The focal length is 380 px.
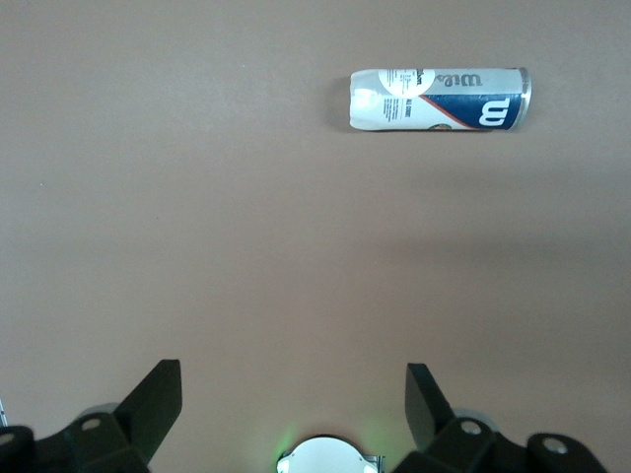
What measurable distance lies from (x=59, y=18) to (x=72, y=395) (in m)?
0.66

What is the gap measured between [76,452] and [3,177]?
0.71 m

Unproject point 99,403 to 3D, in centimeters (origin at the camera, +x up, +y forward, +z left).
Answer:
(-31.6, 73.4, 42.5)

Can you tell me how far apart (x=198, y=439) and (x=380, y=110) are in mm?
684

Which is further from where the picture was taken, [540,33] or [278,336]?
[278,336]

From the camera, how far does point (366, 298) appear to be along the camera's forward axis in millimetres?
624

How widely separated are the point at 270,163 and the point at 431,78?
25.1 cm

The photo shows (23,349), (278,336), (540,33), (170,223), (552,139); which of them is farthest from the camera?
(23,349)

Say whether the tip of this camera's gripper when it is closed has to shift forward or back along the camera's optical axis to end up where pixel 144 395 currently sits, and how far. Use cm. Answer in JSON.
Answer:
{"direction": "back", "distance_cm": 4.3}

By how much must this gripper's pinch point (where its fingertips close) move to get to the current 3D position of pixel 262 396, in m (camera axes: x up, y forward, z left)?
(-0.223, 0.532, 0.091)

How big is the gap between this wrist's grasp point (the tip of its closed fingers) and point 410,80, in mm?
418

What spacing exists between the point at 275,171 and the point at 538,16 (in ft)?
1.34

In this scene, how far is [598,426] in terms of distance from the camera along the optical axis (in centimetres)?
65.4

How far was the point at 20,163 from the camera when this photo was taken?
0.61m

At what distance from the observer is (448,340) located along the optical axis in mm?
633

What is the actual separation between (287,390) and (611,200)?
60.0 centimetres

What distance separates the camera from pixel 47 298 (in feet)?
2.22

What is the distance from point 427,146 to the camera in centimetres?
55.1

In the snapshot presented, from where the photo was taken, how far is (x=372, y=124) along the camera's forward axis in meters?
0.50

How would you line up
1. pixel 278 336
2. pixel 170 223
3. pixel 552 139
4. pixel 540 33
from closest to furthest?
1. pixel 540 33
2. pixel 552 139
3. pixel 170 223
4. pixel 278 336

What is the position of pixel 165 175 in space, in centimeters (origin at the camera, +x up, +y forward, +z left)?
(10.1, 59.5, 24.0)

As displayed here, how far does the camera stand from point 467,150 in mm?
548

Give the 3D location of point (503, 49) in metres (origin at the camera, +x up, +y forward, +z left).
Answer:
(0.256, 0.508, -0.248)

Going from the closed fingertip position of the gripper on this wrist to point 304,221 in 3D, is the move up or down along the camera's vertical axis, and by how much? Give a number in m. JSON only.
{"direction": "up", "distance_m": 0.093}

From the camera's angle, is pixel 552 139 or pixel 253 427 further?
pixel 253 427

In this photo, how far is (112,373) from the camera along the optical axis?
711 mm
